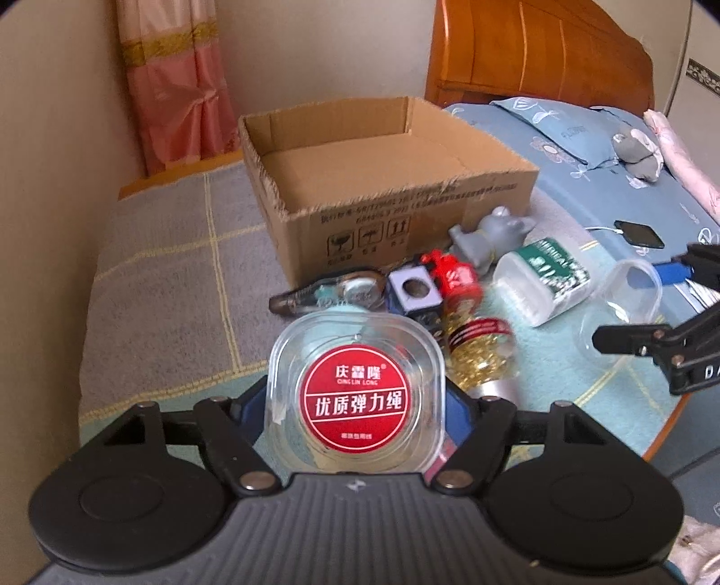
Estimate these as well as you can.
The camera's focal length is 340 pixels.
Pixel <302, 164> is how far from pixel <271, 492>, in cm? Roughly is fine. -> It comes to 37 centimetres.
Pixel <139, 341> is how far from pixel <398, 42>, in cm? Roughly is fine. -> It comes to 117 centimetres.
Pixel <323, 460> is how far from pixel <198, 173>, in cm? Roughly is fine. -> It comes to 39 centimetres.
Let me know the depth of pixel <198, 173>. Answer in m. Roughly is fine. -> That's 0.38 metres.
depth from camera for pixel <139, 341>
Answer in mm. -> 219 millimetres, roughly.
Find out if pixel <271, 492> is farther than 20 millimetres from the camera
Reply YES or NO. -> YES
